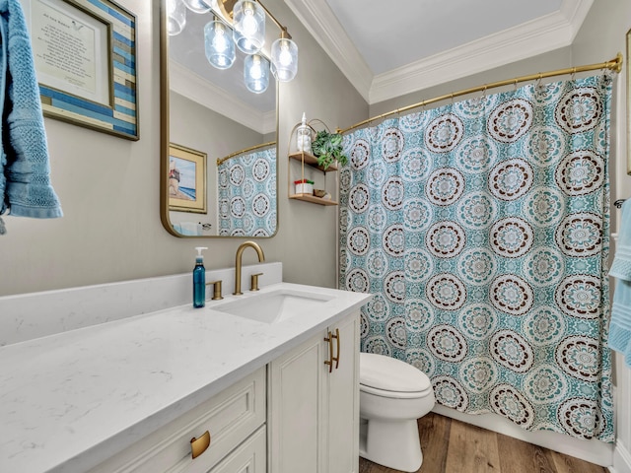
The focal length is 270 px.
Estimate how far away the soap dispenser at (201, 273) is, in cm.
93.4
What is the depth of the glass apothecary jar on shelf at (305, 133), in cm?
155.3
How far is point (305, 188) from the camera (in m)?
1.518
